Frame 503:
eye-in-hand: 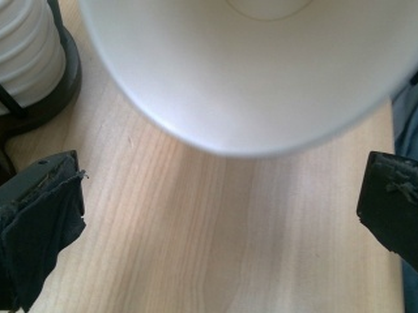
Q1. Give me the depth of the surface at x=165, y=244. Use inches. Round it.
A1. ~7 inches

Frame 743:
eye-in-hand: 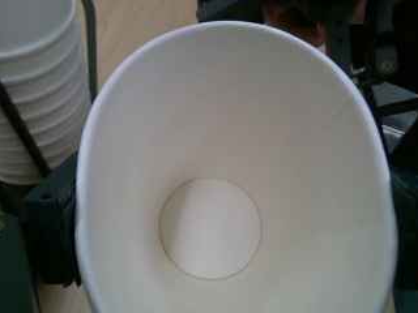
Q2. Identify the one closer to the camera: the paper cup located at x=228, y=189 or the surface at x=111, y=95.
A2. The surface at x=111, y=95

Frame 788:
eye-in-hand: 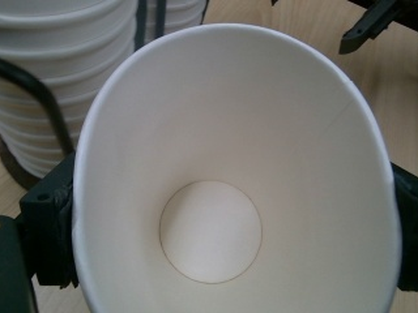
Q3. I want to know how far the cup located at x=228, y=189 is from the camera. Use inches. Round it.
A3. ~6 inches

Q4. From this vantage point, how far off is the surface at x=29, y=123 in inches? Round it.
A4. ~5 inches

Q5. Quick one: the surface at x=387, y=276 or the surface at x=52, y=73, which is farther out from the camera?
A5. The surface at x=52, y=73

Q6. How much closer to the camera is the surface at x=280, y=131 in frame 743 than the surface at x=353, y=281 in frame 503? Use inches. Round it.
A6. 3 inches

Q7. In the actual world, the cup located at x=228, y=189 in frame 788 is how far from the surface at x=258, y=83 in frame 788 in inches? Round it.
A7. ~3 inches

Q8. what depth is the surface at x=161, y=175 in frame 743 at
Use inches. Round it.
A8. ~5 inches

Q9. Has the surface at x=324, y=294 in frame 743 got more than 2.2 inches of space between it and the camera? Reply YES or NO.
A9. YES

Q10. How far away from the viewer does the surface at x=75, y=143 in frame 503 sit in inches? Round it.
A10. ~7 inches

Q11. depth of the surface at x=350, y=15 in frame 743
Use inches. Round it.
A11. ~7 inches

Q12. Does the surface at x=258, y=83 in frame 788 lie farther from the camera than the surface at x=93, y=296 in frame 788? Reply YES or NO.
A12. YES

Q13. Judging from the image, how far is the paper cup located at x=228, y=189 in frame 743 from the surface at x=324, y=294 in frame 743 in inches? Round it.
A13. ~3 inches

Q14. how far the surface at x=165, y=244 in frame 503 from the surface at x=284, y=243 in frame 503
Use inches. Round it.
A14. ~3 inches

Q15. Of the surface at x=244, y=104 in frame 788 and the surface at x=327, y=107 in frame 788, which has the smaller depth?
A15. The surface at x=327, y=107 in frame 788

